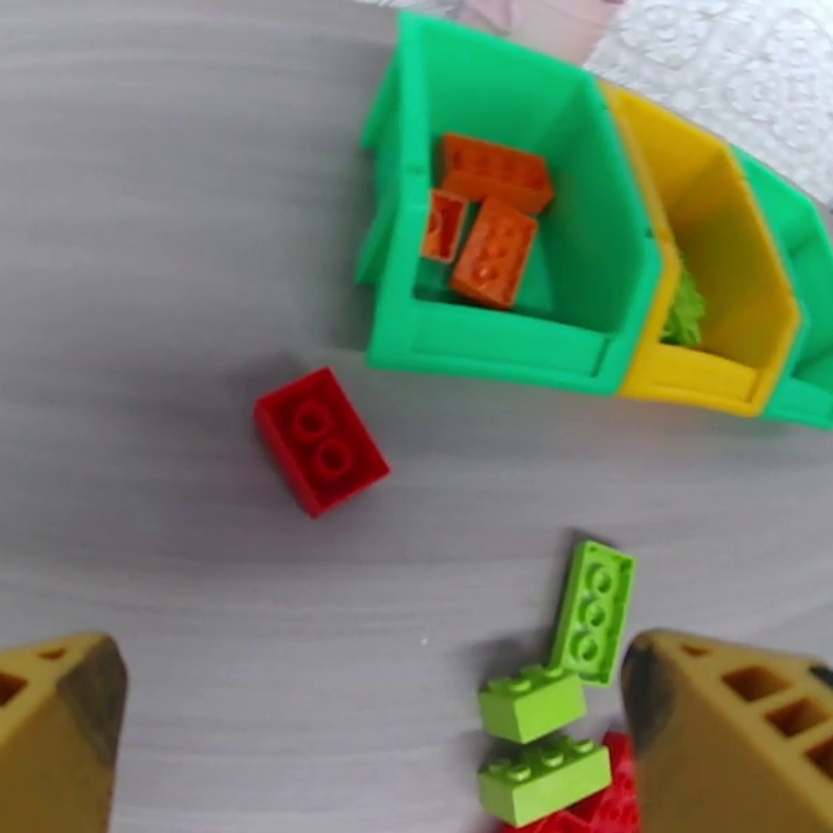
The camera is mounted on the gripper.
Q: Right or left: which direction should I push the yellow container @ (706, 215) to close its gap with the photo's centre line?
A: left
Q: Where would you grab the yellow container @ (706, 215), its left or right side, to pull it in toward the middle of the image?
A: left
